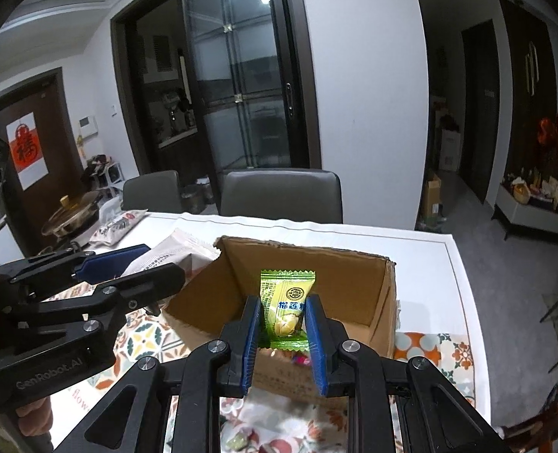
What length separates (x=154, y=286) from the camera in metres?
0.107

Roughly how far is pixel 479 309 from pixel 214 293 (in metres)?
1.468

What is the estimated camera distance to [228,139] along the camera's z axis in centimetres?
150.5

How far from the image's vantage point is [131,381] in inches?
2.02

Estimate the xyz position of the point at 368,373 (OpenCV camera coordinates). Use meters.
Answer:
(0.028, 0.046, 0.060)

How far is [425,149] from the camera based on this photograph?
40.51 inches

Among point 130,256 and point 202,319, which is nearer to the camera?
point 130,256

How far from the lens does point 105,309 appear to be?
7.3 cm

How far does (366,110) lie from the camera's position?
3.402 feet

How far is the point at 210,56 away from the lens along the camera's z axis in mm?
1184

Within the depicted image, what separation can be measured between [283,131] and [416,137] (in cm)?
77.6

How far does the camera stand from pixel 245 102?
4.323ft

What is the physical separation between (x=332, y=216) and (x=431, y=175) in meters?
0.992

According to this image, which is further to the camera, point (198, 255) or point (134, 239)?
point (134, 239)

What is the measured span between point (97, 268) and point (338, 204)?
0.574 meters

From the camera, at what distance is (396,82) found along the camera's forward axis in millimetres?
898

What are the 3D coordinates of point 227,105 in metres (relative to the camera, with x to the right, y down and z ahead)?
(-0.332, -0.790, 1.360)

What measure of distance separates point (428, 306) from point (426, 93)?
1.076 m

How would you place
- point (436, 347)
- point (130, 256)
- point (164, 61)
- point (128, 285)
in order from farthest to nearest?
point (164, 61)
point (436, 347)
point (130, 256)
point (128, 285)

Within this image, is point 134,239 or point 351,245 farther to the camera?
point 134,239

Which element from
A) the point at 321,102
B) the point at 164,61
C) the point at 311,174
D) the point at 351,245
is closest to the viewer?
the point at 351,245

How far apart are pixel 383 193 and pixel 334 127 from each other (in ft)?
1.529

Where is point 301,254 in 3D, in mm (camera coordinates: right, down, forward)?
(28, 35, 286)
